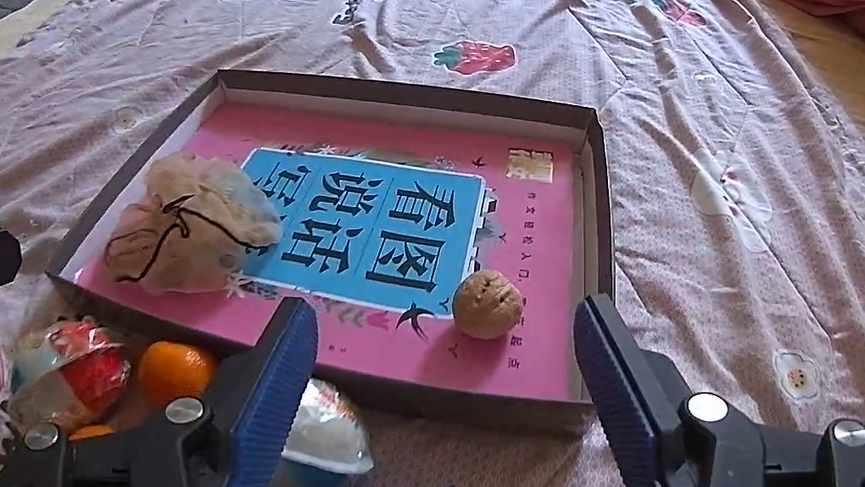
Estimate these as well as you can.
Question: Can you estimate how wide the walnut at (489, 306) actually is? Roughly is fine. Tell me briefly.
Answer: About 3 centimeters across.

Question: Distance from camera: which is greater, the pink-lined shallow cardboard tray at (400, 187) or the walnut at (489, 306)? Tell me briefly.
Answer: It's the pink-lined shallow cardboard tray.

